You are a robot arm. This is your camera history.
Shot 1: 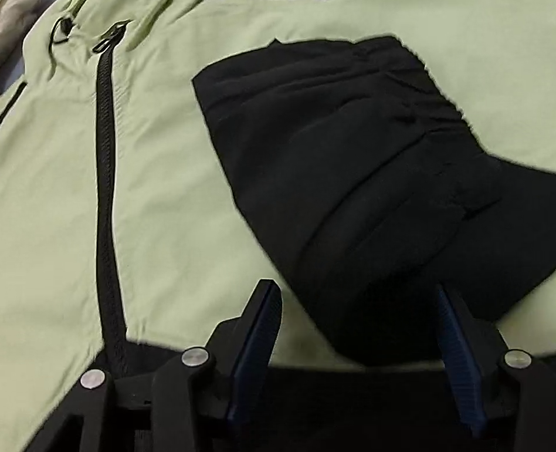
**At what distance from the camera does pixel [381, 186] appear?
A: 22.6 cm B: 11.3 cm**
B: 11.3 cm

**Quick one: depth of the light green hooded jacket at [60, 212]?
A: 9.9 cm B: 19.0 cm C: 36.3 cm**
B: 19.0 cm

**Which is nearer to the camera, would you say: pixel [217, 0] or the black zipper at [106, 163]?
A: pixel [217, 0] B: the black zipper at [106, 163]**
B: the black zipper at [106, 163]

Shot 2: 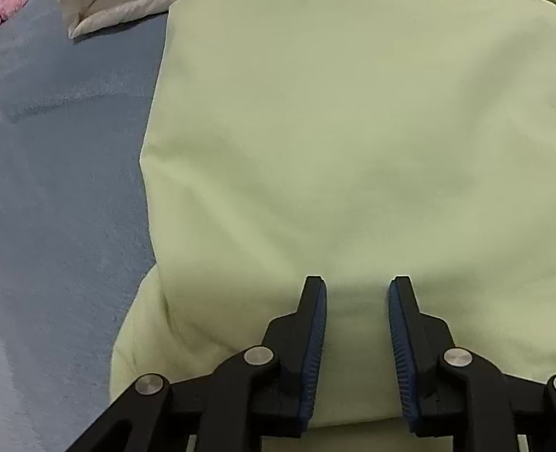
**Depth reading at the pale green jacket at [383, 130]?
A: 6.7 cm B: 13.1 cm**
B: 13.1 cm

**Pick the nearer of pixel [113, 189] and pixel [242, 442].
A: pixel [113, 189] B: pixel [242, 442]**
B: pixel [242, 442]

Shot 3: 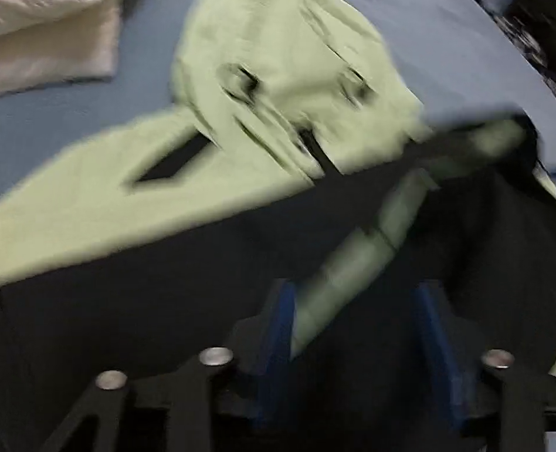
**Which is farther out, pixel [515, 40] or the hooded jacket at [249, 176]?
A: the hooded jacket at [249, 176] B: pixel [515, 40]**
B: pixel [515, 40]

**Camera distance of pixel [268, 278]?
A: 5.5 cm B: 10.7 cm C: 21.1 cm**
C: 21.1 cm

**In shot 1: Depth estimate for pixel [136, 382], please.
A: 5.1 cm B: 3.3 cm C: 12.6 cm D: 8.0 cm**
D: 8.0 cm

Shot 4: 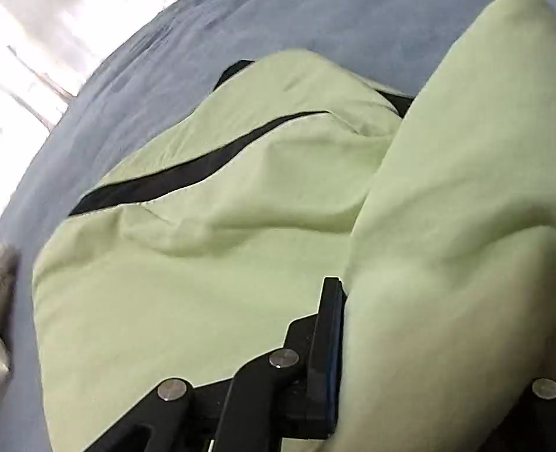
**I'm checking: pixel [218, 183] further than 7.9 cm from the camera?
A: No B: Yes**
B: Yes

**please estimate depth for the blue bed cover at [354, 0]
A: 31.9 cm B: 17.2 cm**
A: 31.9 cm

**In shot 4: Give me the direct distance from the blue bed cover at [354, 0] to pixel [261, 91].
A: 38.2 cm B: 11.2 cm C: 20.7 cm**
C: 20.7 cm

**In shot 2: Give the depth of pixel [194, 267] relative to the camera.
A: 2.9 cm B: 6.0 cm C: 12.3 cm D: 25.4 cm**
C: 12.3 cm

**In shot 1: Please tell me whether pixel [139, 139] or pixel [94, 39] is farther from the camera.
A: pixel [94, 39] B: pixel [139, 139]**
A: pixel [94, 39]

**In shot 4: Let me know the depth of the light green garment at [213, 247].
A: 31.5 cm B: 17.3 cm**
B: 17.3 cm

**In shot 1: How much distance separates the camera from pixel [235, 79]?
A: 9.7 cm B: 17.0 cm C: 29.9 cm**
B: 17.0 cm

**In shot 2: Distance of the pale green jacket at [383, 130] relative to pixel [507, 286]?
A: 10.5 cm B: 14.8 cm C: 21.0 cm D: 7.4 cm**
D: 7.4 cm

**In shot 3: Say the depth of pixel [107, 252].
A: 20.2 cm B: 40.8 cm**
A: 20.2 cm

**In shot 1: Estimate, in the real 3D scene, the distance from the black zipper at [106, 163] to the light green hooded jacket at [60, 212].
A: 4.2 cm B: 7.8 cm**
A: 4.2 cm

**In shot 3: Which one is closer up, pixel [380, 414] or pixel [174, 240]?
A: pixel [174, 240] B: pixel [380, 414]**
B: pixel [380, 414]

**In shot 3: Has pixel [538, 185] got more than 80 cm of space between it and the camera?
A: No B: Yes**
A: No

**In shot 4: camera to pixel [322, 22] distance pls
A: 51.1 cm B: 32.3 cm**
B: 32.3 cm

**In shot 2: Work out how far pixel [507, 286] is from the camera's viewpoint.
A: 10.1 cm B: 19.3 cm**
A: 10.1 cm

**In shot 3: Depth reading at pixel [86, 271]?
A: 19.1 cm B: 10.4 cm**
A: 19.1 cm

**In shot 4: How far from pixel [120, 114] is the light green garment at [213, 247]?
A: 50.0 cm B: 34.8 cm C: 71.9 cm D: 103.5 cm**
A: 50.0 cm

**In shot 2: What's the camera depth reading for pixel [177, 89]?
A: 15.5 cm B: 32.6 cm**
A: 15.5 cm

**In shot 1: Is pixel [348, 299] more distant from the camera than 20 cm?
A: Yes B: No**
B: No

